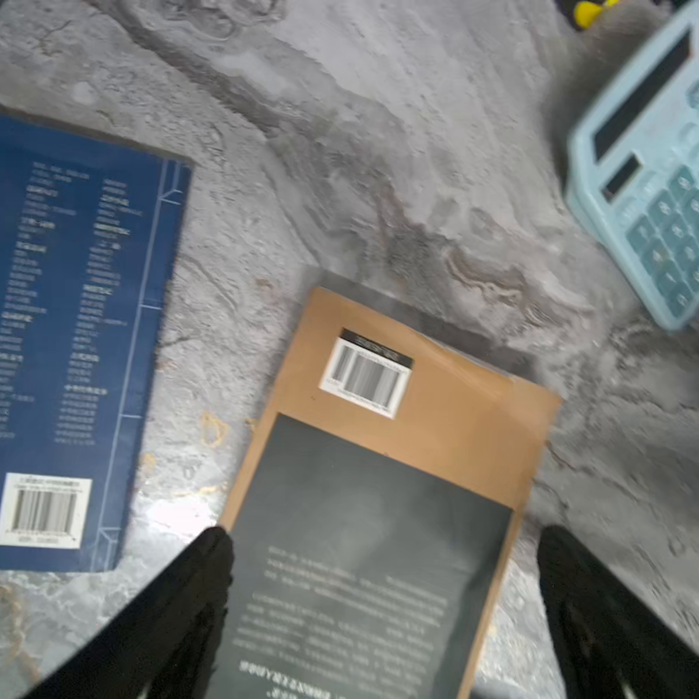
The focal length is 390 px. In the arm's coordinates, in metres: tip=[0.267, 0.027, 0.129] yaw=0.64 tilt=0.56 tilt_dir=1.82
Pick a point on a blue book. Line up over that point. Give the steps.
Blue book: at (10, 226)
Where the gripper would land: (342, 454)
Error right in the image ≈ -0.148 m
Error up in the image ≈ 0.103 m
Image right, in the arm's axes = (cos(yaw), sin(yaw)) = (cos(0.64), sin(0.64)) = (0.802, 0.597)
Image up, in the arm's axes = (-sin(yaw), cos(yaw)) = (-0.597, 0.802)
Move = error right × image right + error up × image up = -0.148 × (0.802, 0.597) + 0.103 × (-0.597, 0.802) = (-0.180, -0.006) m
Target = tip + move = (0.267, 0.027) + (-0.180, -0.006) = (0.087, 0.021) m
Distance to move = √((-0.180)² + (-0.006)²) = 0.180 m
Lined up already (within 0.02 m)? 0.180 ≥ 0.02, so no
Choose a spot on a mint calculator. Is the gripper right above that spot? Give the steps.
Mint calculator: at (666, 193)
Where the gripper would land: (342, 454)
Error right in the image ≈ 0.191 m
Error up in the image ≈ 0.137 m
Image right, in the arm's axes = (cos(yaw), sin(yaw)) = (cos(0.64), sin(0.64)) = (0.802, 0.597)
Image up, in the arm's axes = (-sin(yaw), cos(yaw)) = (-0.597, 0.802)
Move = error right × image right + error up × image up = 0.191 × (0.802, 0.597) + 0.137 × (-0.597, 0.802) = (0.071, 0.224) m
Target = tip + move = (0.267, 0.027) + (0.071, 0.224) = (0.338, 0.251) m
Distance to move = √(0.071² + 0.224²) = 0.235 m
Lined up (within 0.02 m)? 0.235 ≥ 0.02, so no
